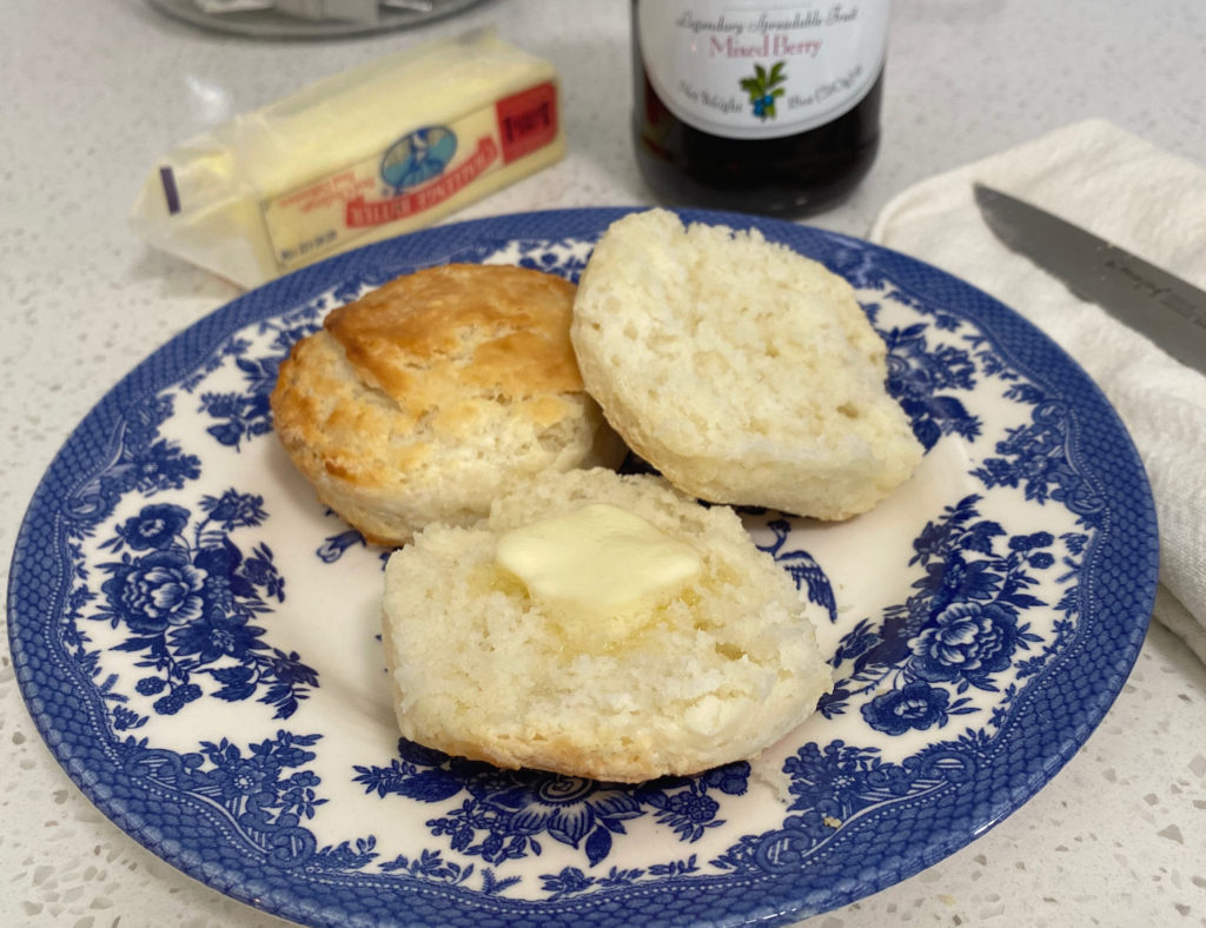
In the actual world, the spot at (1159, 42) is how far from the melting butter at (598, 568) in millimetres? Just the number.
Answer:
381
Please determine how far apart the stick of butter at (356, 157) and the biscuit with butter at (600, 634) are. Use millimetres. Just the number.
Answer:
193
Tell me how far into the scene the melting butter at (598, 568) sits, measured from the camera. Use millimetres. Just the number.
Answer:
323
